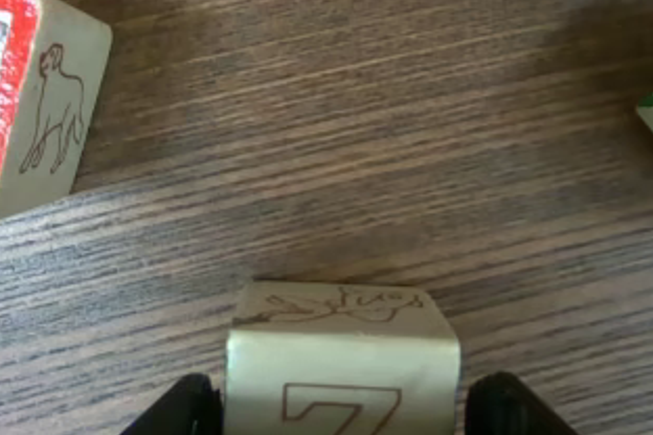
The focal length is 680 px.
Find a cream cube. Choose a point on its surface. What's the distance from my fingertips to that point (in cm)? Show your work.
Where the fingertips would meet: pixel (349, 409), depth: about 9.5 cm
Cream cube: pixel (342, 379), depth: about 8.7 cm
Forward = object depth - fingertip depth = 8.7 - 9.5 = -0.8 cm
Right of the fingertips: about -0.1 cm
Down from the fingertips: about -0.7 cm
Straight-line distance = sqrt(forward^2 + right^2 + down^2) = sqrt((-0.8)^2 + (-0.1)^2 + (-0.7)^2) = 1.1 cm
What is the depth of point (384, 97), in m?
0.116
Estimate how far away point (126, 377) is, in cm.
11.7
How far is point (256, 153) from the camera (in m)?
0.115
